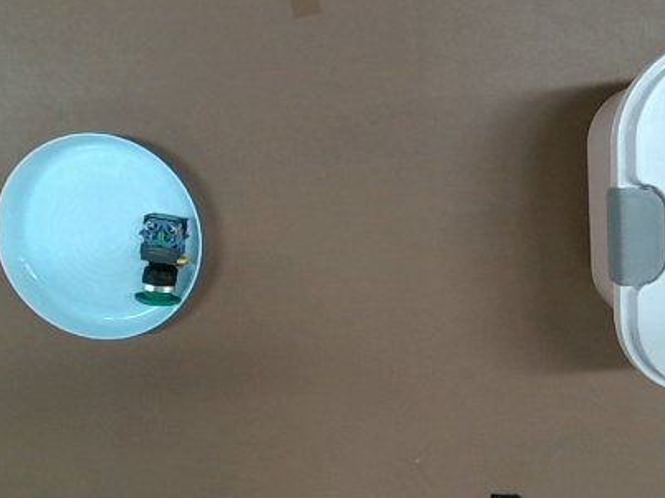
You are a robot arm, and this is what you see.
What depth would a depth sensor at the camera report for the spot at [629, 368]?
58.5 centimeters
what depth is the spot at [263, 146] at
56.5 centimeters
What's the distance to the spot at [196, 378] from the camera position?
61.1 centimeters
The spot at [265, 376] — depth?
60.6 centimeters
